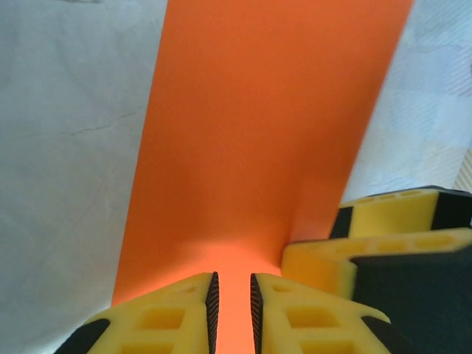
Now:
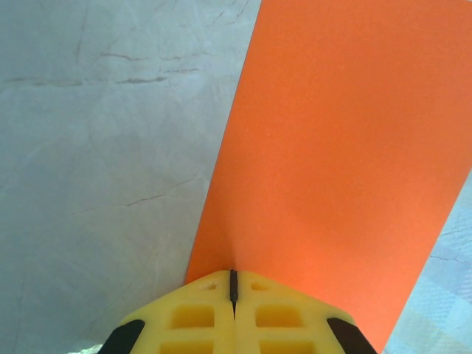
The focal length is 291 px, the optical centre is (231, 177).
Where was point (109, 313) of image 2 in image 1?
[60, 249]
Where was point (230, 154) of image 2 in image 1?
[174, 89]
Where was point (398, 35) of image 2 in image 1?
out of view
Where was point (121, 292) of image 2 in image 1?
[71, 227]
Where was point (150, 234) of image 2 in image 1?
[97, 167]
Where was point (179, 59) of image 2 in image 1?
out of view
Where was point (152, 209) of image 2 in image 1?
[97, 141]
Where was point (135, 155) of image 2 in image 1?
[75, 81]
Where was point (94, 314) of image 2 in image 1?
[44, 250]
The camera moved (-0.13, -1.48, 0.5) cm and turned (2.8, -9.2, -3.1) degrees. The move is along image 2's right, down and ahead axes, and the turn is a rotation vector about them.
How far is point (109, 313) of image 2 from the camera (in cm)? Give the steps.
Same point in image 1: (60, 249)
Lens distortion: small
Without the rotation = (60, 249) rotated by (-2.8, 9.2, 3.1) degrees = (113, 251)
Parallax in y = 251 - 313 = -62 px
Pixels from centre = 251 - 177 = 74 px
Depth = (focal length × move down - pixels from centre × move ahead) / parallax = (291 × (-1.48) - 74 × 0.5) / (-62) = (-430.68 - 37) / (-62) = -467.68 / (-62) = 7.5 cm
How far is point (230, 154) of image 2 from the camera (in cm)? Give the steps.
Same point in image 1: (174, 89)
Lens distortion: small
Without the rotation = (174, 89) rotated by (-2.8, 9.2, 3.1) degrees = (226, 104)
Parallax in y = 104 - 154 = -50 px
Pixels from centre = 104 - 177 = -73 px
Depth = (focal length × move down - pixels from centre × move ahead) / parallax = (291 × (-1.48) - (-73) × 0.5) / (-50) = (-430.68 - (-36.5)) / (-50) = -394.18 / (-50) = 7.9 cm
